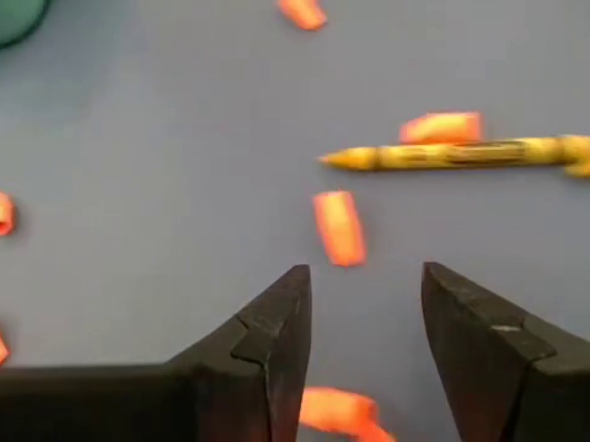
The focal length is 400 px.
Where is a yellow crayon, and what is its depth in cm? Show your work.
Position in the image: (520, 151)
Edges: (323, 162), (562, 149)
Apparent span = √((562 − 323)² + (162 − 149)²) = 239 px
True span ≈ 8.3 cm
Depth = focal length × true span / apparent span = 400 × 8.3 / 239 = 13.9 cm
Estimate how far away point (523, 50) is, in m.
0.160
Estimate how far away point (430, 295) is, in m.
0.097
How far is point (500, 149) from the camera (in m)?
0.136
